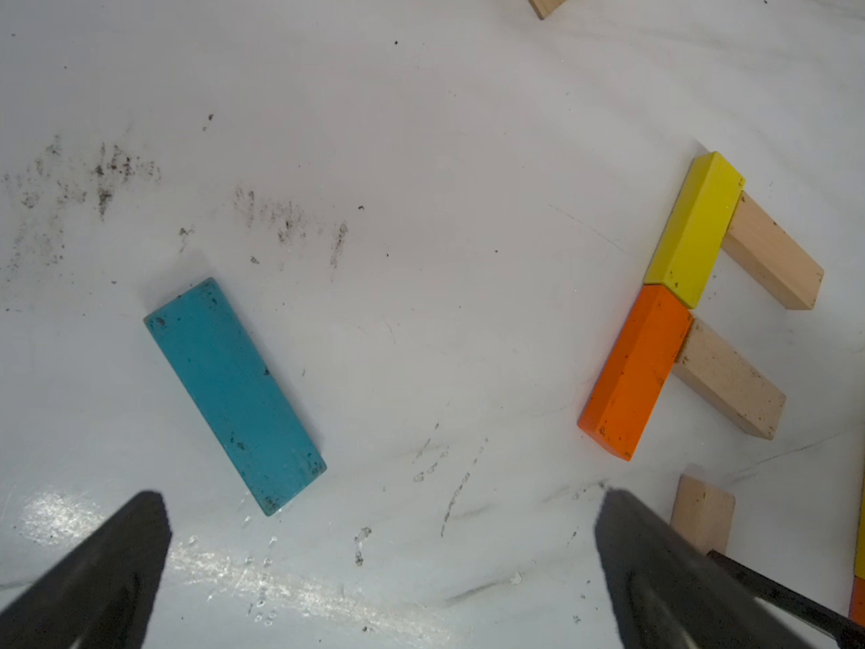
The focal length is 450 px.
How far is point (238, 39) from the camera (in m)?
0.204
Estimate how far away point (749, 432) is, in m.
0.280
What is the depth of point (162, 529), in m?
0.095
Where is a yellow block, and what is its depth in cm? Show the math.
Position in the image: (684, 261)
Edge pixels: (671, 291), (725, 159)
Apparent size = √((725 − 671)² + (291 − 159)²) = 143 px
Real size ≈ 8.8 cm
Distance = focal length × real size / apparent size = 450 × 8.8 / 143 = 27.7 cm
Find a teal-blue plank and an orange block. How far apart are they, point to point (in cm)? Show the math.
Teal-blue plank: pixel (200, 336), depth ≈ 17.8 cm
Orange block: pixel (630, 383), depth ≈ 24.3 cm
Difference across the image ≈ 20.7 cm
Depth difference = 24.3 − 17.8 = 6.5 cm
Distance = √(difference across the image² + depth difference²) = √(20.7² + 6.5²) = 21.7 cm
